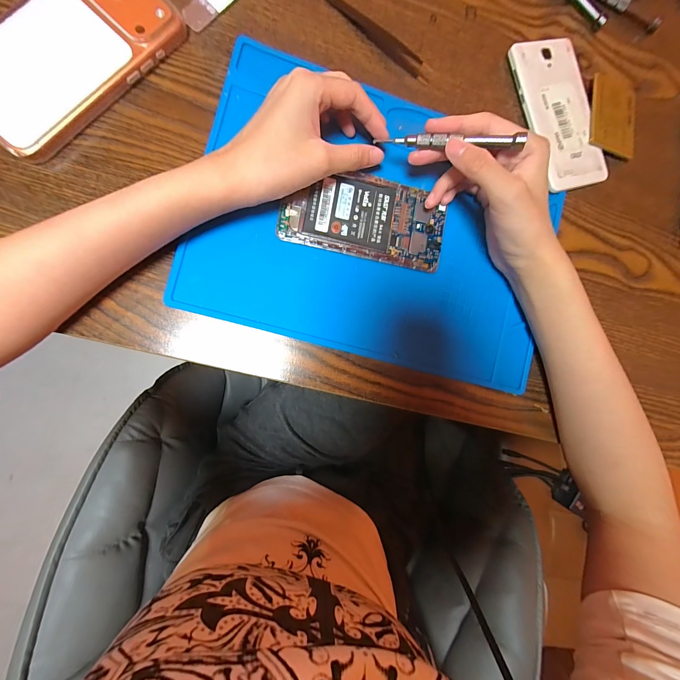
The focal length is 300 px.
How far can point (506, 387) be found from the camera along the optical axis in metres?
0.278

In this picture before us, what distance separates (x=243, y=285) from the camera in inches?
9.63

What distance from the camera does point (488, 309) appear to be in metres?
0.277

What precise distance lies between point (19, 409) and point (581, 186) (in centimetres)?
134.4

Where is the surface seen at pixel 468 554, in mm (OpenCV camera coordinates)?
(216, 360, 500)

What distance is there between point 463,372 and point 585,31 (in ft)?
1.224

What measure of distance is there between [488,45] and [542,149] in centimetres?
16.4

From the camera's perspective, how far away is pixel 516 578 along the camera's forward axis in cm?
46.6

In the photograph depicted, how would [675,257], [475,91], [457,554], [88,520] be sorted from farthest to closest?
[457,554], [88,520], [675,257], [475,91]

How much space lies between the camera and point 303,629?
20.9 centimetres

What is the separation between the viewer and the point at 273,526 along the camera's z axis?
346 mm

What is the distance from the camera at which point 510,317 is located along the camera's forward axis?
10.97 inches

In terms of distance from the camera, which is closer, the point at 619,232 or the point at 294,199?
the point at 294,199

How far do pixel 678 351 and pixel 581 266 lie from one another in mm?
140

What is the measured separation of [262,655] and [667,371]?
1.393 feet

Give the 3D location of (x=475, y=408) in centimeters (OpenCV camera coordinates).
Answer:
(12.5, 6.4, 27.6)

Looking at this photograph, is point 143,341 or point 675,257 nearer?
point 143,341

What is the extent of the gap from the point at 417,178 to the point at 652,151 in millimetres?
263

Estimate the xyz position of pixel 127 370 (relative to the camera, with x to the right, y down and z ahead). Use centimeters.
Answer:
(-76.5, 11.2, 107.5)

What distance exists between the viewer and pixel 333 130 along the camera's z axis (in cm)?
25.7

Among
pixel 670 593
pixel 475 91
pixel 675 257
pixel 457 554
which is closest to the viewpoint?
pixel 670 593

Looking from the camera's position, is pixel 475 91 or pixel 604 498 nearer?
pixel 604 498

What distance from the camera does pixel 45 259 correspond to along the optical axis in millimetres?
178
